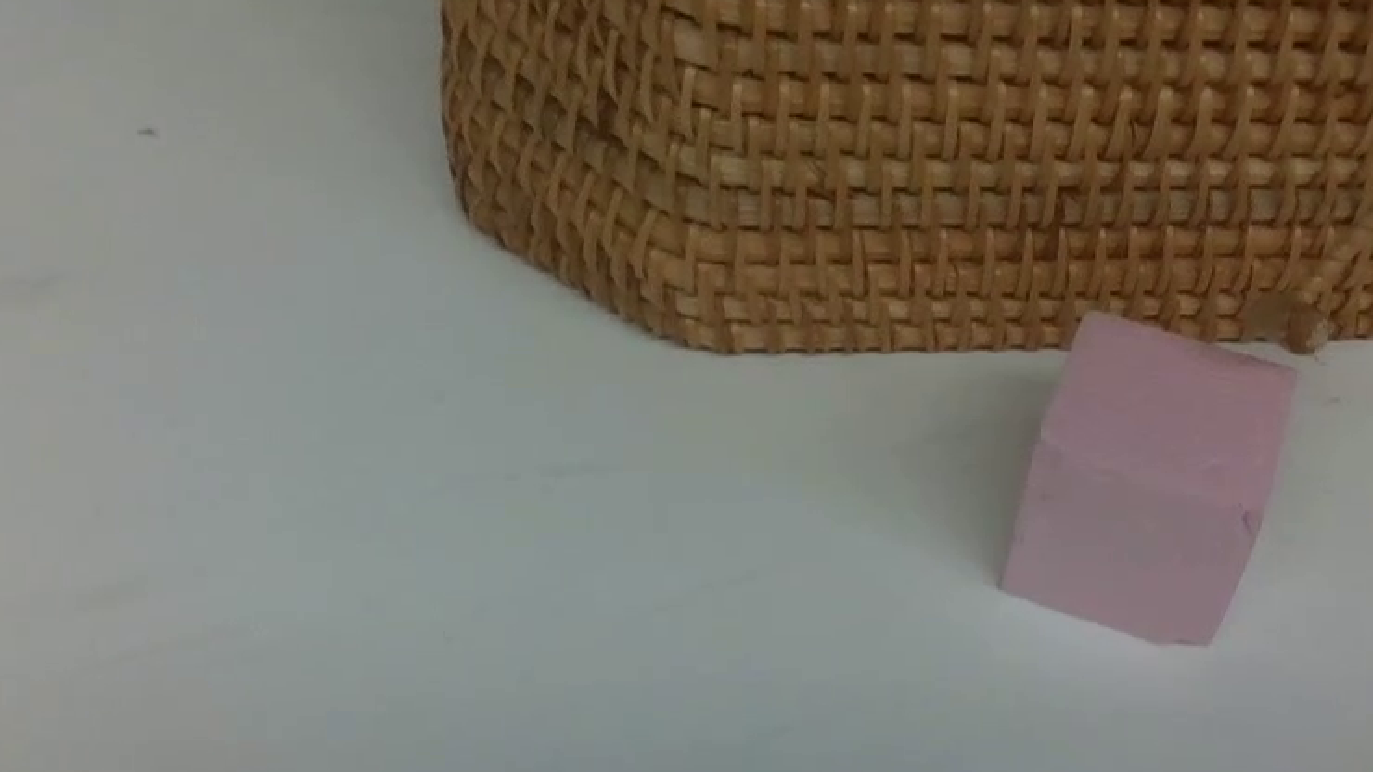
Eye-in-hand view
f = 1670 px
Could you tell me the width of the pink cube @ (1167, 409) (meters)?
0.034 m
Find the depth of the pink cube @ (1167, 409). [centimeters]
25.3 cm
